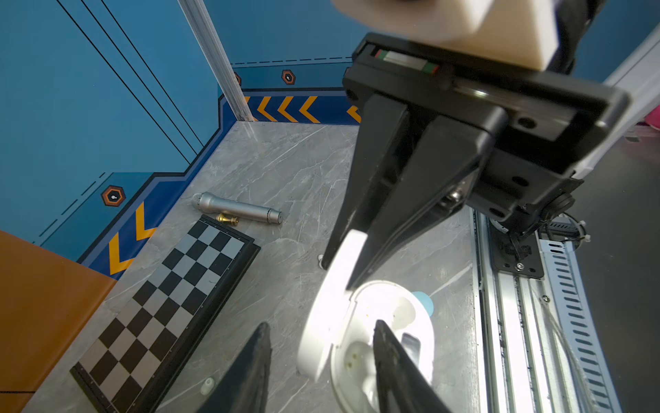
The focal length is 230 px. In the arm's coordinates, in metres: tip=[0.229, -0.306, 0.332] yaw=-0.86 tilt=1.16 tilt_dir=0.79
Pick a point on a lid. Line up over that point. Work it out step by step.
Lid: pixel (324, 319)
Where the gripper would land: (319, 336)
Gap right in the image ≈ 0.005 m
Gap up in the image ≈ 0.002 m
Image right, in the arm's axes = (cos(yaw), sin(yaw)) = (cos(-0.86), sin(-0.86)) = (0.652, -0.758)
Image up, in the arm's axes = (-sin(yaw), cos(yaw)) = (0.758, 0.652)
Move = gap right * image right + gap up * image up = 0.005 * (0.652, -0.758) + 0.002 * (0.758, 0.652) = (0.005, -0.002) m
New position = tip + move = (0.229, -0.306) + (0.005, -0.002) = (0.234, -0.308) m
Length of the move = sqrt(0.005^2 + (-0.002)^2) = 0.005 m
Lined up before moving (within 0.02 m)? 0.005 < 0.02, so yes
